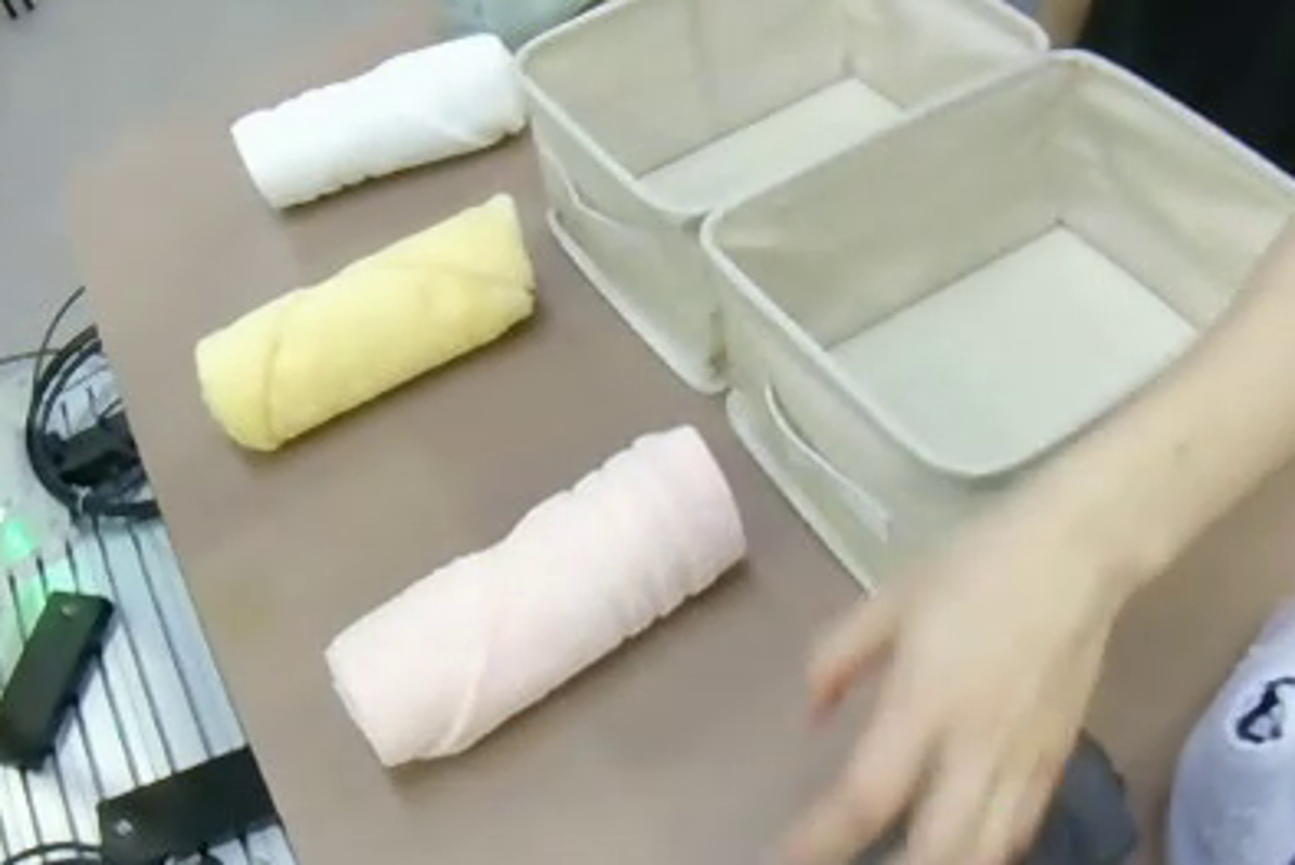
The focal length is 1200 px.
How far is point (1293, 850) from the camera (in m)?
0.42
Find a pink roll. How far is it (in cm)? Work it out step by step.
Location: (471, 646)
Edges: (355, 721), (725, 482)
Apparent size = sqrt((725 - 355)**2 + (721 - 482)**2) = 440 px
Physical size ~ 21.4 cm
Depth = focal length * physical size / apparent size = 1200 * 21.4 / 440 = 58.4 cm
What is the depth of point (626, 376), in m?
0.73
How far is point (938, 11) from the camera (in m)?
0.71
